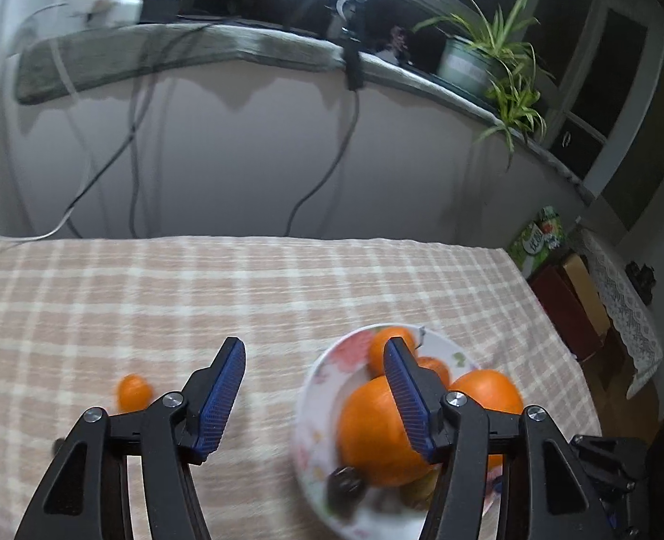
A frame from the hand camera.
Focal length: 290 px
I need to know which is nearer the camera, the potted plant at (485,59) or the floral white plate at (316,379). the floral white plate
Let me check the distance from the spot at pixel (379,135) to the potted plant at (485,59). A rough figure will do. 27 centimeters
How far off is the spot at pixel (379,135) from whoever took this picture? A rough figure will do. 40 centimeters
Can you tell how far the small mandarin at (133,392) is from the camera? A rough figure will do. 14 centimeters
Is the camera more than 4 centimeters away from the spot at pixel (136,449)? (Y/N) Y
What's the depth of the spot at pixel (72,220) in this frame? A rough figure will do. 31 centimeters
